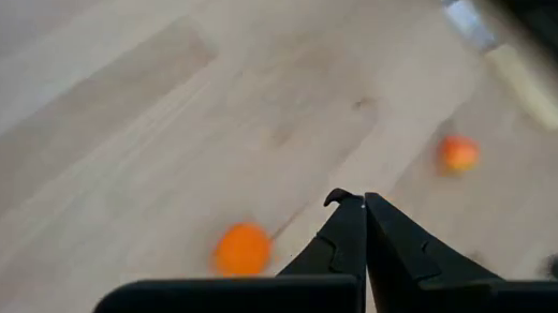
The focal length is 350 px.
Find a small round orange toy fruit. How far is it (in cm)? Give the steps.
Position in the image: (241, 253)
Endpoints: (220, 240), (266, 263)
Span in pixels = √((266 − 220)² + (263 − 240)²) = 51 px
True span ≈ 3.6 cm
Depth = focal length × true span / span in pixels = 350 × 3.6 / 51 = 24.7 cm
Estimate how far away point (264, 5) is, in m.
0.33
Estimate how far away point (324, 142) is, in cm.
30.4
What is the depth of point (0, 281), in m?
0.22
